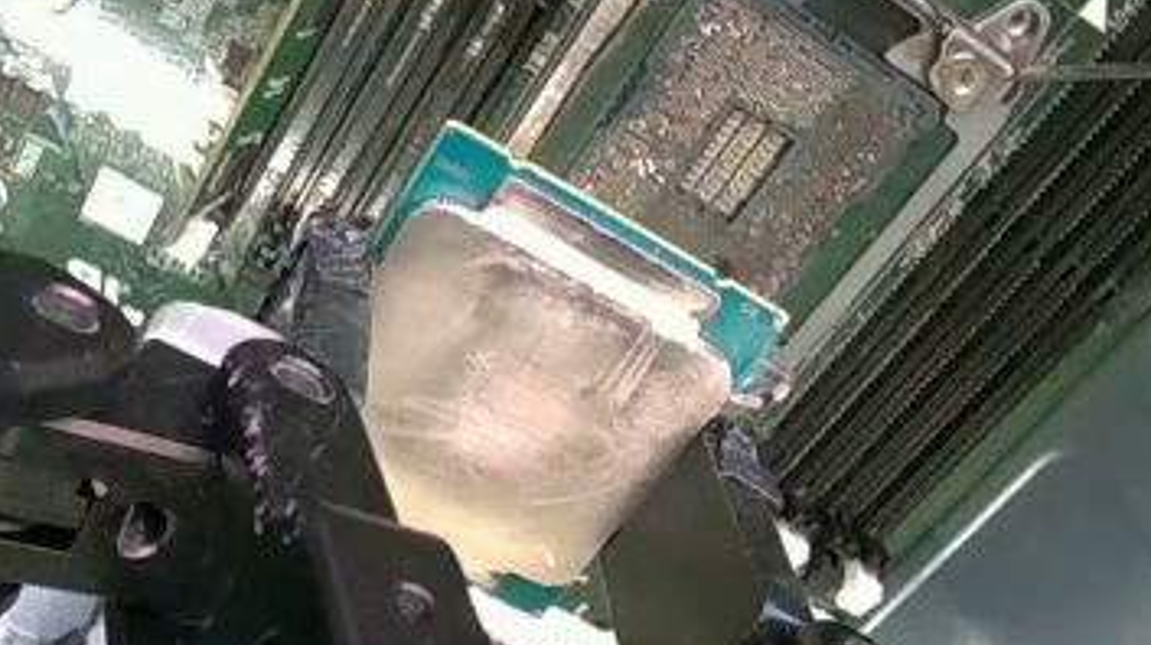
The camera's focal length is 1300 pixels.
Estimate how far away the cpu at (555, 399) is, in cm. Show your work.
Physical size ≈ 4.0 cm
Edge pixels: (371, 287), (663, 464)
Apparent size = sqrt((663 - 371)^2 + (464 - 287)^2) = 341 px
Depth = focal length * physical size / apparent size = 1300 * 4.0 / 341 = 15.2 cm
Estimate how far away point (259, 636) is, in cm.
9.2
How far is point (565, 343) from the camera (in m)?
0.14
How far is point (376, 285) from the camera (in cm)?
14.0
